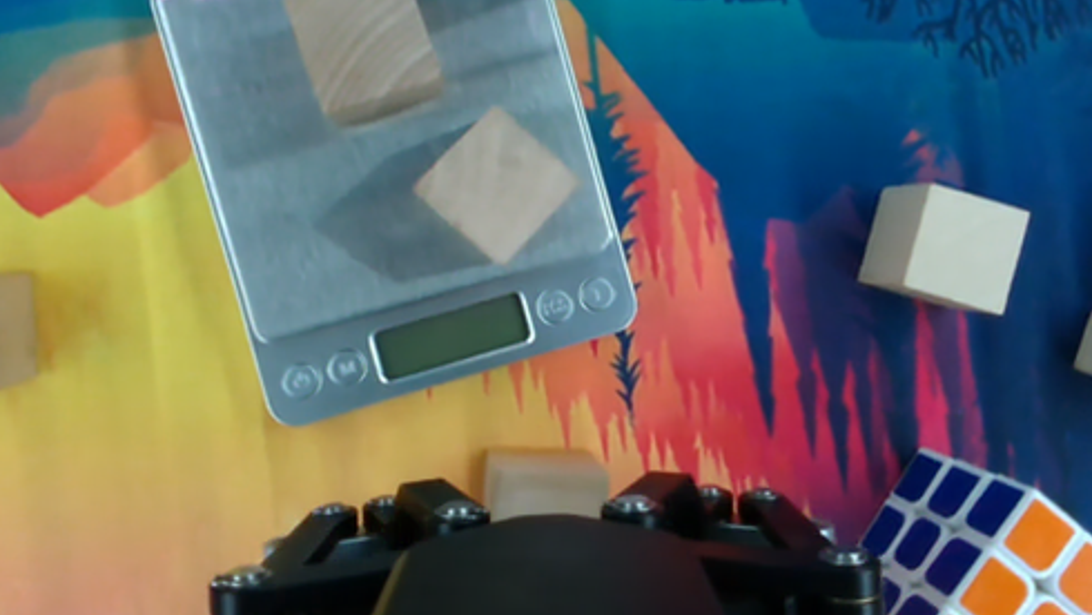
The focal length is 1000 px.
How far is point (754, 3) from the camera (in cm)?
30.4
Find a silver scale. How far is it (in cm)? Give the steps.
Location: (388, 313)
Endpoints: (212, 205), (578, 100)
Apparent size = sqrt((578 - 212)**2 + (205 - 100)**2) = 381 px
Real size ~ 10.3 cm
Depth = focal length * real size / apparent size = 1000 * 10.3 / 381 = 27.0 cm
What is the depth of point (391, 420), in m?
0.289
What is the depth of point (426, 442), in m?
0.291
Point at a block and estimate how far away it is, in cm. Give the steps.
Location: (948, 235)
Endpoints: (930, 299), (959, 191)
Apparent size = sqrt((959 - 930)**2 + (299 - 191)**2) = 112 px
Real size ~ 3.1 cm
Depth = focal length * real size / apparent size = 1000 * 3.1 / 112 = 27.7 cm
